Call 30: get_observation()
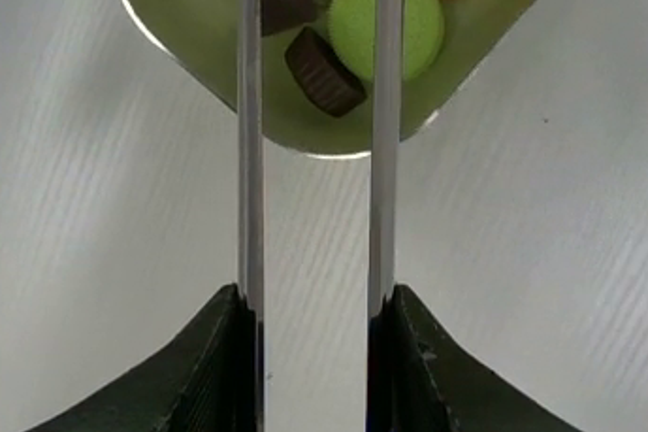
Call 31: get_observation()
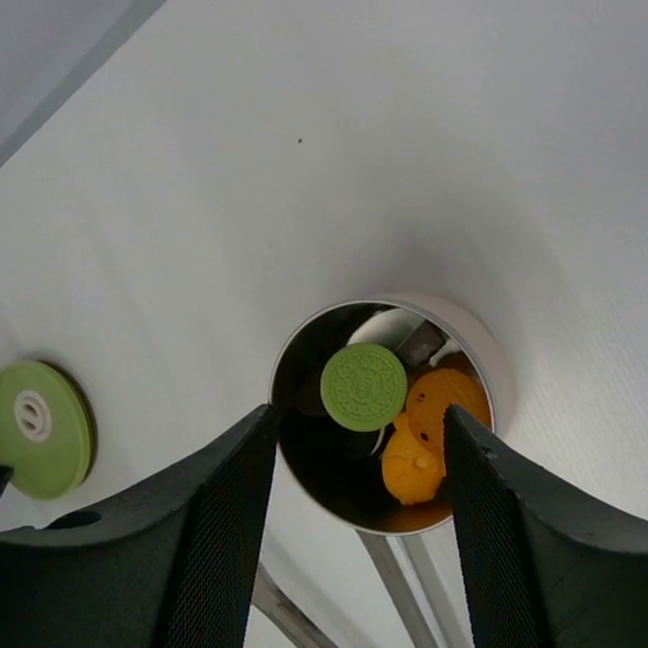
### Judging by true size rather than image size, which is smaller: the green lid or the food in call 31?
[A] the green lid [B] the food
B

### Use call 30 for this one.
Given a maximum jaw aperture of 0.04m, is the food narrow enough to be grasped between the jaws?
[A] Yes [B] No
A

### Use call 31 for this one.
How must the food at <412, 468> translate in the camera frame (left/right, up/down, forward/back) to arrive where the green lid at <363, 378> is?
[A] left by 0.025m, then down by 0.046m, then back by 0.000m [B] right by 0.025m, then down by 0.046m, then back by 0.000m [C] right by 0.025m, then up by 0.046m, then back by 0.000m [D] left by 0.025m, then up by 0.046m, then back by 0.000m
D

